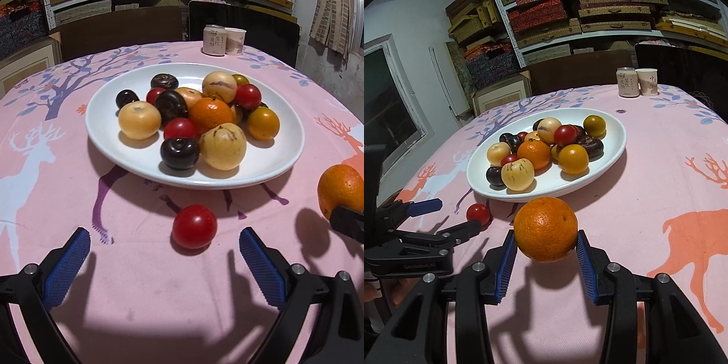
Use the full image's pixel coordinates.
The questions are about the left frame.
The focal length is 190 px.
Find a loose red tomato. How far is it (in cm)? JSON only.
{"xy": [194, 226], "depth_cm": 11.7}
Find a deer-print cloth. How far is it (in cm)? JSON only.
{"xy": [13, 172], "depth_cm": 18.0}
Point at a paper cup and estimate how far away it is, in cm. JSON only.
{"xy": [235, 41], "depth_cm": 40.8}
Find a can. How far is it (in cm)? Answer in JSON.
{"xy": [214, 40], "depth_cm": 39.7}
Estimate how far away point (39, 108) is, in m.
0.277
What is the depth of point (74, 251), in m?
0.090
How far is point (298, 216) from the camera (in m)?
0.142
